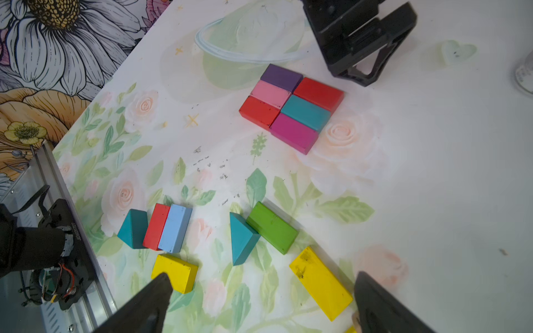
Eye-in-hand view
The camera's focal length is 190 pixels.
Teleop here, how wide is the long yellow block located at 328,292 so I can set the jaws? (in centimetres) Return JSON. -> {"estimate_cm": 3.0}
